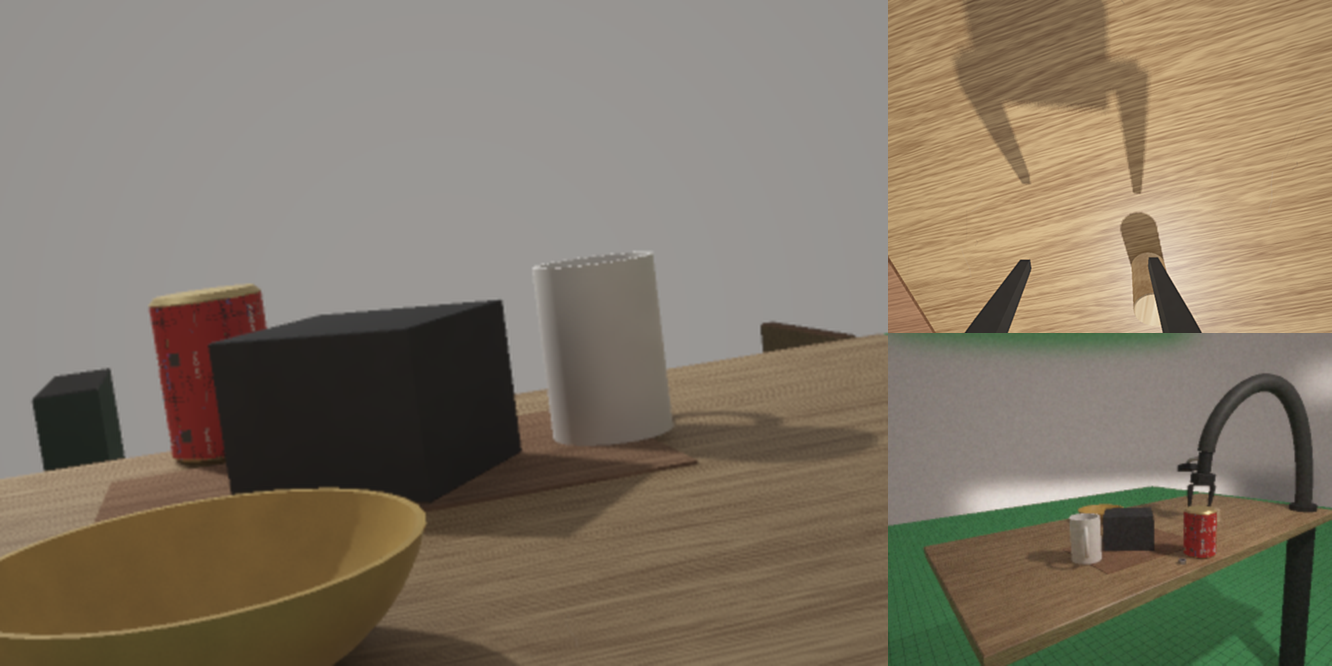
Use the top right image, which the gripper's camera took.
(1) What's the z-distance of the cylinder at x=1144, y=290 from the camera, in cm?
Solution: I'd say 14.8 centimetres.
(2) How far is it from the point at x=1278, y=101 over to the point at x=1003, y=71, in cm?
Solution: Approximately 17.8 centimetres.
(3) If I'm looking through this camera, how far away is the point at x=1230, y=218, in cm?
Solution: Roughly 17.0 centimetres from the viewpoint.
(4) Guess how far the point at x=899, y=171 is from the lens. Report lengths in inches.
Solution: It's about 6.9 inches away.
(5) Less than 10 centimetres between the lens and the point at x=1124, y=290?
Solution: Nope
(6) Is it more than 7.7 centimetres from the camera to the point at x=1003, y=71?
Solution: Yep
